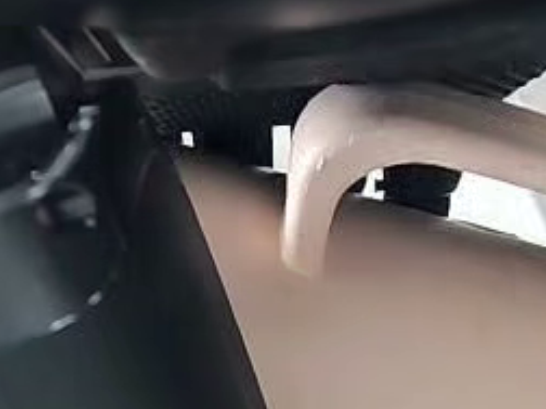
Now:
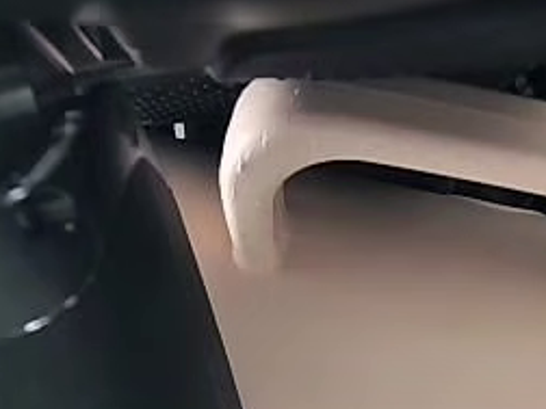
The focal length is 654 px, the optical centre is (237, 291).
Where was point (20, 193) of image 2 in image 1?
moved
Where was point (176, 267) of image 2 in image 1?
on the gripper
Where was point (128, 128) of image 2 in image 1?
on the gripper
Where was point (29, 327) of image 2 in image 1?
moved
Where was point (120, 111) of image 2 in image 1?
on the gripper
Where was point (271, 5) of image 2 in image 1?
on the gripper
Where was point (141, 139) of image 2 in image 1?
on the gripper
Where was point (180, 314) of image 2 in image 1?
on the gripper
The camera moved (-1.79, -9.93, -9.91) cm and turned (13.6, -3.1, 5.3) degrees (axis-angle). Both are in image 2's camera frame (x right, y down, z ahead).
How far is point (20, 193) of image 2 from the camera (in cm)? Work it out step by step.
Same point in image 1: it moved, so can't triangulate
Estimated depth ≈ 5.6 cm
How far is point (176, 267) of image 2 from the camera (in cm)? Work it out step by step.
Same point in image 1: it moves with the camera, so can't triangulate
Estimated depth ≈ 6.8 cm
